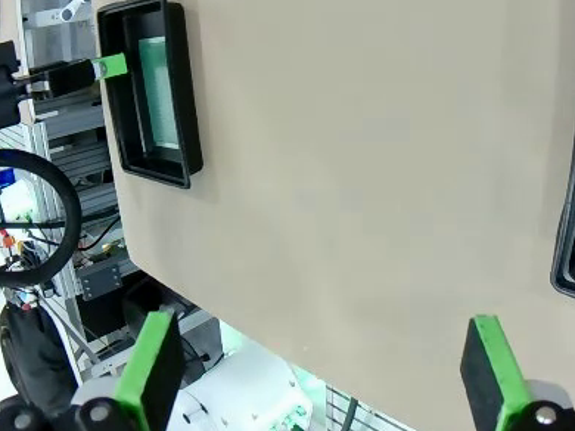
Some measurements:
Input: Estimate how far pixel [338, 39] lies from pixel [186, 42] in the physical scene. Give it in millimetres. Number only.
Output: 184
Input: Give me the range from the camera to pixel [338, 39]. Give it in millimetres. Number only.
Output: 353
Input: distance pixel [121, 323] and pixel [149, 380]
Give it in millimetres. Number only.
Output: 2691
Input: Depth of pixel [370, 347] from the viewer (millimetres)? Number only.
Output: 430
